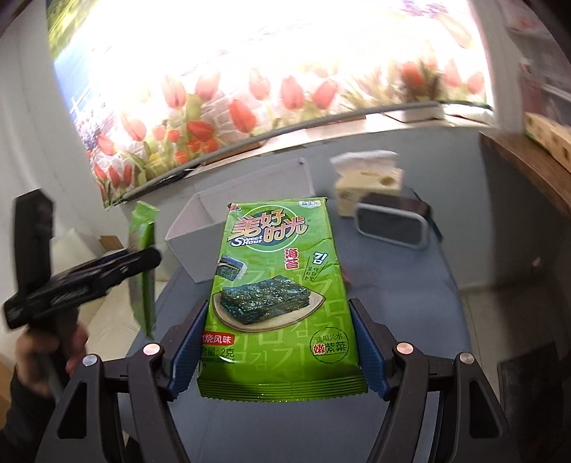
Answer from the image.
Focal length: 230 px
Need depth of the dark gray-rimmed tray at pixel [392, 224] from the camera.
Roughly 35.9 centimetres.
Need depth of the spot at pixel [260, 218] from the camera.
Roughly 15.3 centimetres.
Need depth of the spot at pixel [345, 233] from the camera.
Roughly 44.0 centimetres.
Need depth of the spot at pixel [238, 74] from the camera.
Roughly 48.0 centimetres.
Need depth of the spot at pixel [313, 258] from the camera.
Roughly 12.5 centimetres.
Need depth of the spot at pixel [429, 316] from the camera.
Roughly 24.8 centimetres.
